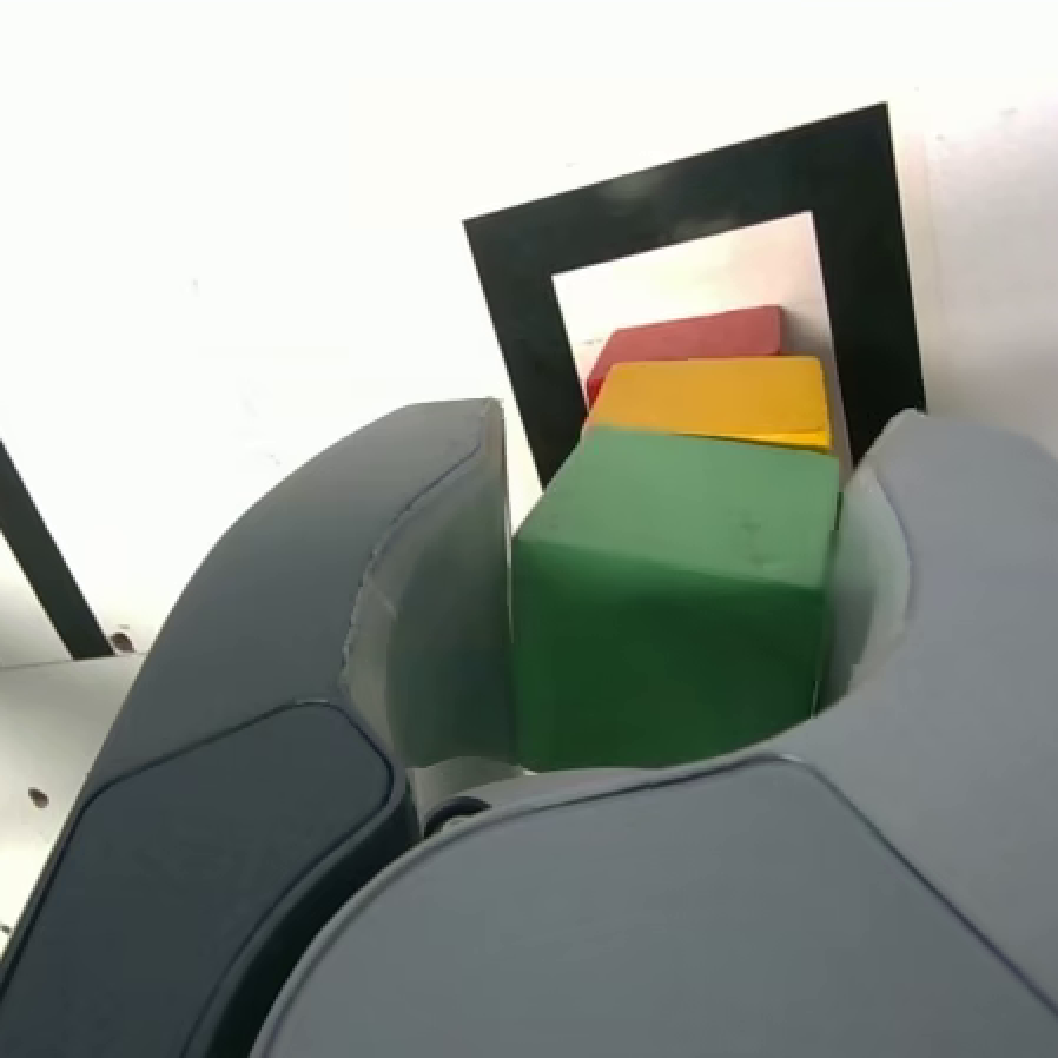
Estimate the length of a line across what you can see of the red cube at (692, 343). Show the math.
Physical size ≈ 4.6 cm
Opposite edges: (590, 371), (785, 318)
Size in the image = √((785 − 590)² + (371 − 318)²) = 202 px
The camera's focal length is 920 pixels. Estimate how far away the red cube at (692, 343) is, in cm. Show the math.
Distance from the camera = focal length × physical size ÷ size in the image = 920 × 4.6 ÷ 202 = 21.0 cm
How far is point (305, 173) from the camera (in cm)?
23.1
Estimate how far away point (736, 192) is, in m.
0.21
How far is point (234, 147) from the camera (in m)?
0.23
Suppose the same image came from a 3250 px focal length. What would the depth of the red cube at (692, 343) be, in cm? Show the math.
Distance from the camera = focal length × physical size ÷ size in the image = 3250 × 4.6 ÷ 202 = 74.0 cm
